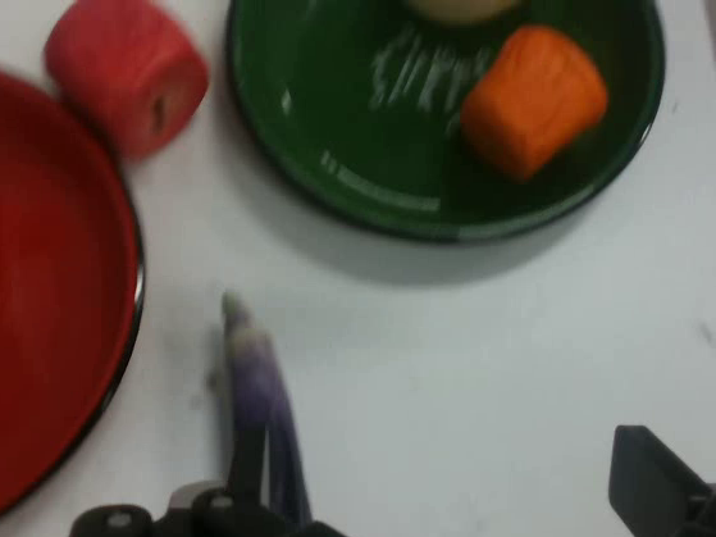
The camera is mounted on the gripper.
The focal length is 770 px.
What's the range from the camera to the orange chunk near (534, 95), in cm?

36.5

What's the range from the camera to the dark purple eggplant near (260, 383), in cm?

35.1

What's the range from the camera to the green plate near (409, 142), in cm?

42.2

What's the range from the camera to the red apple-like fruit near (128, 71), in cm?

36.9

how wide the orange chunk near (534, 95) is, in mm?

53

